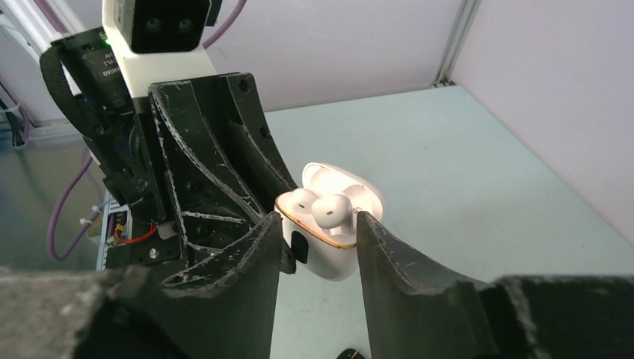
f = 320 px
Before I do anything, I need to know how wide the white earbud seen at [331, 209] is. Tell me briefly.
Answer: Around 0.018 m across.
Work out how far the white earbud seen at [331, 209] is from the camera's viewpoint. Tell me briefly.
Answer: The camera is 0.144 m from the white earbud seen at [331, 209].
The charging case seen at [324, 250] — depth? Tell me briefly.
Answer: Around 0.151 m.
